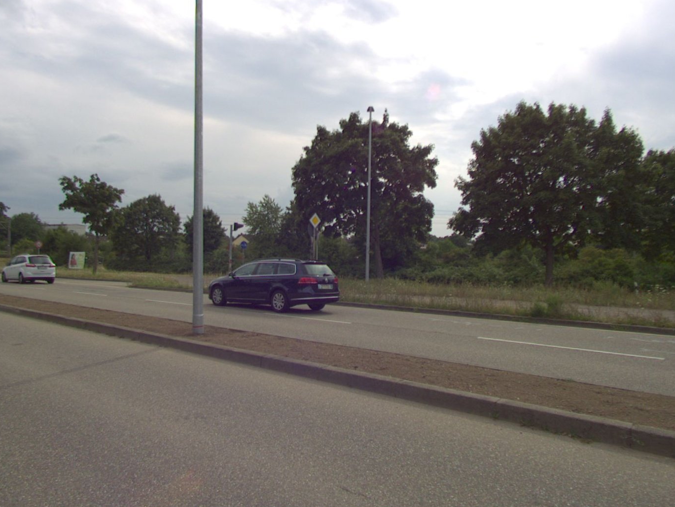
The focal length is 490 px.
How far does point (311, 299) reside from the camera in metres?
12.8

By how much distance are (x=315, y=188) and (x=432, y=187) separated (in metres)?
7.96

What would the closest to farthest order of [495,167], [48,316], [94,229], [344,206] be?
[48,316] → [495,167] → [344,206] → [94,229]

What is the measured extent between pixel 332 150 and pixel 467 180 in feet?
36.2

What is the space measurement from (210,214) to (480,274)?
131 feet

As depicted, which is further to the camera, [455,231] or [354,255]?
[354,255]

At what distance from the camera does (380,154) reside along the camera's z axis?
3450cm

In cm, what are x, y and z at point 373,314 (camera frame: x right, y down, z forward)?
(94, 158, 1332)

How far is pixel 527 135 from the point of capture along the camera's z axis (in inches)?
1253

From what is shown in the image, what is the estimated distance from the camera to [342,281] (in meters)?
12.7

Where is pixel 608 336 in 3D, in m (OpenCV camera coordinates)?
(5.14, 1.54, 9.80)

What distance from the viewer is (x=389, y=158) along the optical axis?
1207 inches

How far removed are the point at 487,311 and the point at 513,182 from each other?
20488 millimetres

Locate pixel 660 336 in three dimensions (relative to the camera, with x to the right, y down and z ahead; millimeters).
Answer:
(6423, 1603, 10332)

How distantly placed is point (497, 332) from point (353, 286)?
13.5 ft

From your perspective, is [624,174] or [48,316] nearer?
[48,316]

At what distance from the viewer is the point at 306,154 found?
1380 inches

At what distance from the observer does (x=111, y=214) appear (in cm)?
3828

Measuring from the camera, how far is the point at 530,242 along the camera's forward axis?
39.0m

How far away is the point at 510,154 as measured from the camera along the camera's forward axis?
104 feet

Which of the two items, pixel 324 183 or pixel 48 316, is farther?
pixel 324 183

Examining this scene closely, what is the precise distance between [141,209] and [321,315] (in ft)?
216

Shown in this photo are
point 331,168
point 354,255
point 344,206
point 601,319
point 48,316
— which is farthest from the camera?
point 354,255
